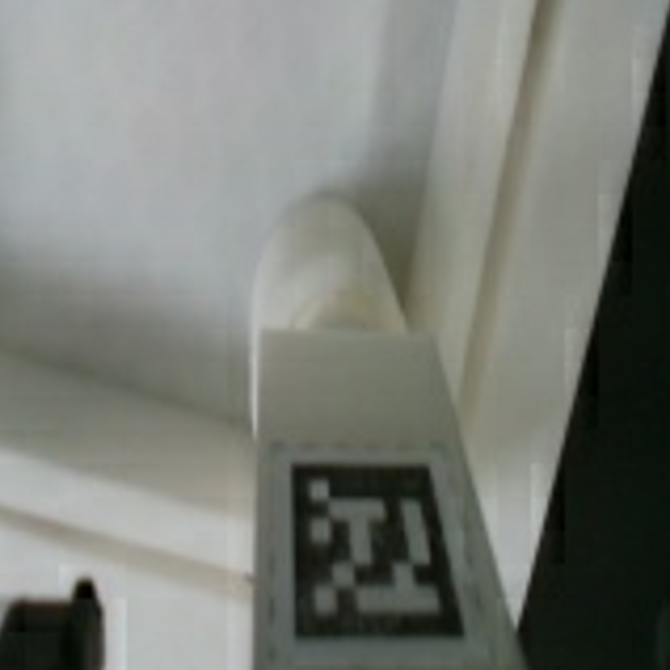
- d(the spot at x=238, y=642, the leg at x=372, y=520) (centimetres): 6.2
